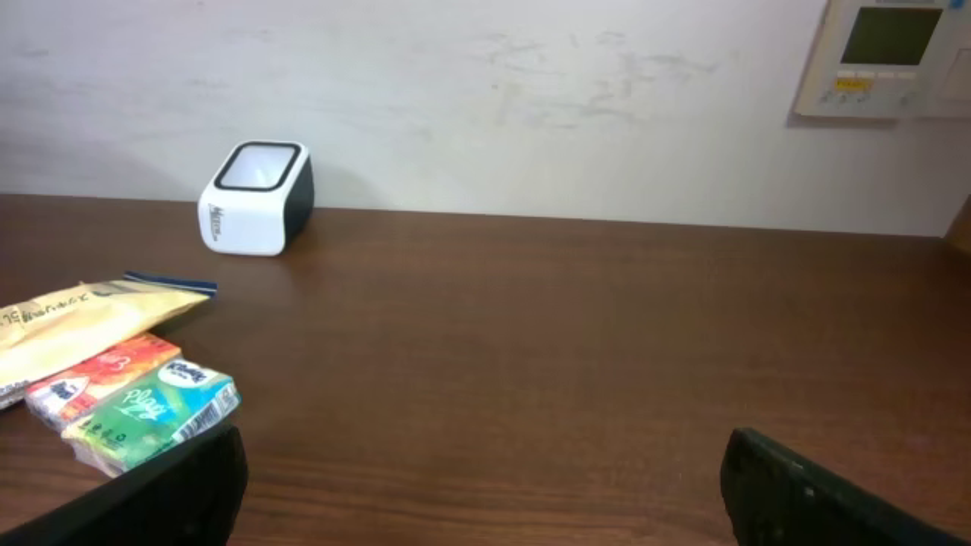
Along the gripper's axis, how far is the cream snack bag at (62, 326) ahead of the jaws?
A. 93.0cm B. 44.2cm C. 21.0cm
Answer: C
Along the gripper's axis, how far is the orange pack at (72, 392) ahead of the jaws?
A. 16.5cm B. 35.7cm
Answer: A
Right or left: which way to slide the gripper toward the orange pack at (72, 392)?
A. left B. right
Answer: A
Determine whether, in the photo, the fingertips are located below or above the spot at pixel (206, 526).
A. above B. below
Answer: A
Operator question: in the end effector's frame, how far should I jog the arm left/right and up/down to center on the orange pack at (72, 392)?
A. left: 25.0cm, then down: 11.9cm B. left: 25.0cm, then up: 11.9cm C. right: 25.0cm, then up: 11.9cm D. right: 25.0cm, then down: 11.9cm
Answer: A
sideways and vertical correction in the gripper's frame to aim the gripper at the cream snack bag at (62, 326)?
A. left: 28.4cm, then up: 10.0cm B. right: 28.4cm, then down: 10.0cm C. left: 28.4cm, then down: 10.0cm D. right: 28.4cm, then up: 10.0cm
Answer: C
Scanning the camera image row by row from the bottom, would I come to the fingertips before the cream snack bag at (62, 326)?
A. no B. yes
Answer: B
